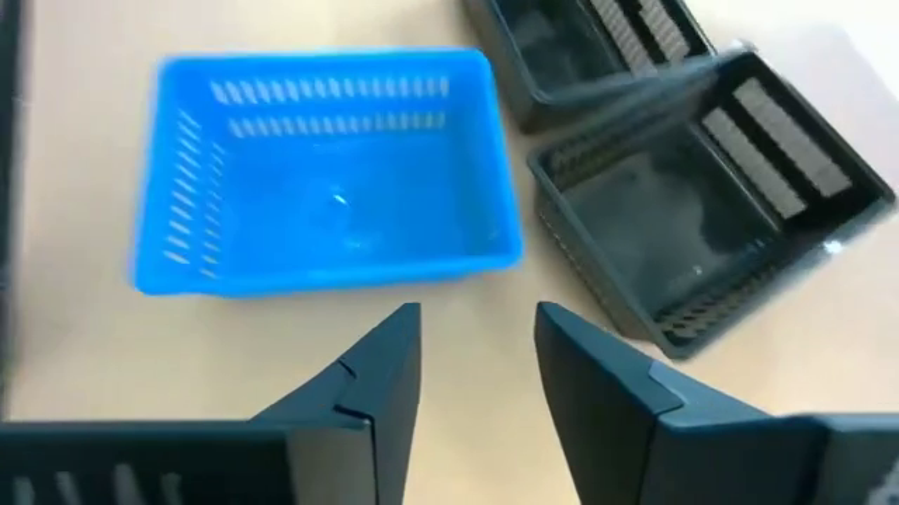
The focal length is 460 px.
Should a rope on the black basket at 707,188 be pulled rightwards to centre it in the frame?
A: yes
B: no
B
If one arm comes in from the left edge of the photo and another from the right, which arm is nearer to the black basket at 707,188, left or right?
A: right
B: left
A
